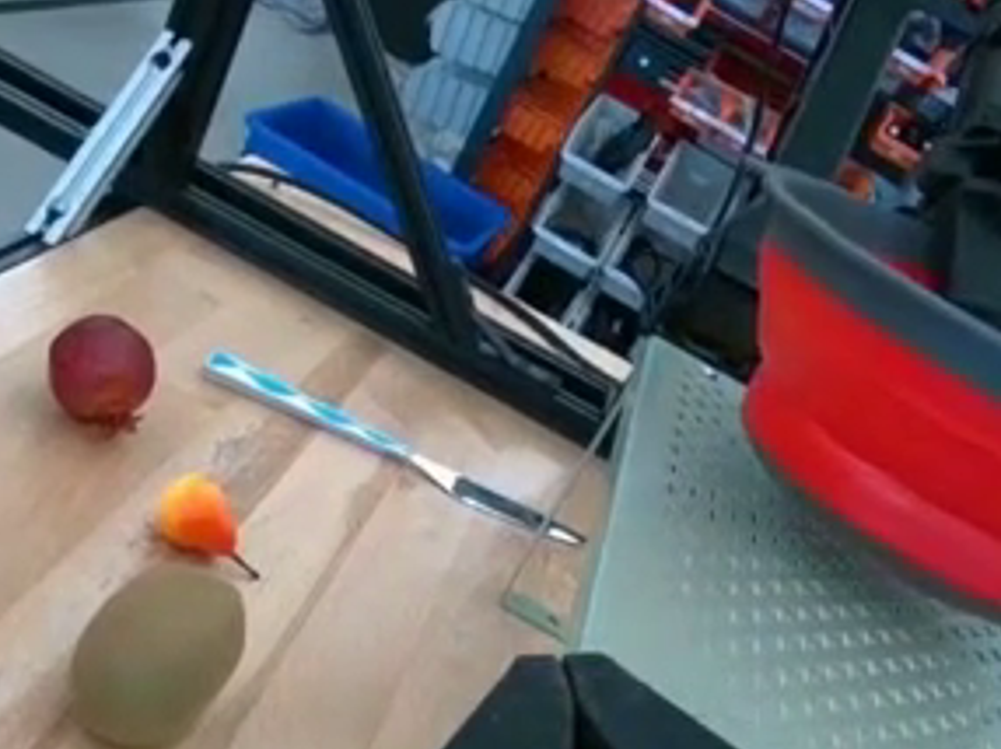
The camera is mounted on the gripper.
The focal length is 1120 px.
Exceeds 100 mm in width: the brown-green oval fruit?
no
What's the distance to the brown-green oval fruit from the camera position, in millimeters? Tell me briefly.
The distance between the lens and the brown-green oval fruit is 372 mm.
